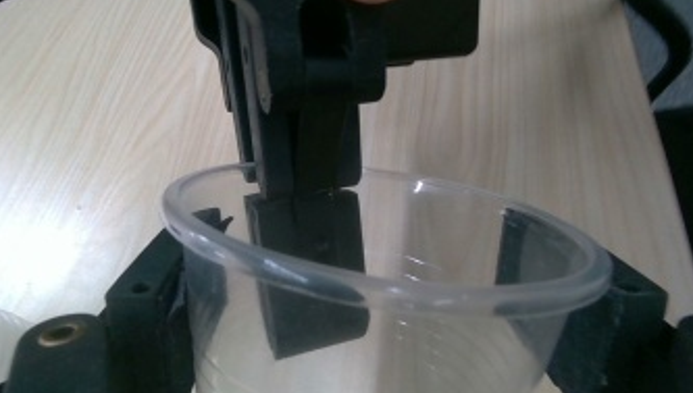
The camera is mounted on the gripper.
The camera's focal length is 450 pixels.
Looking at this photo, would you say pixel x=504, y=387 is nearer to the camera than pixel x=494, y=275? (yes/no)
Yes.
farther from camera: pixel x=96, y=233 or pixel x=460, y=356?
Pixel x=96, y=233.
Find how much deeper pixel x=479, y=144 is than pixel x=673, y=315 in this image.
0.058 meters.
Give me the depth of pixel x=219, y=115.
0.259 meters.
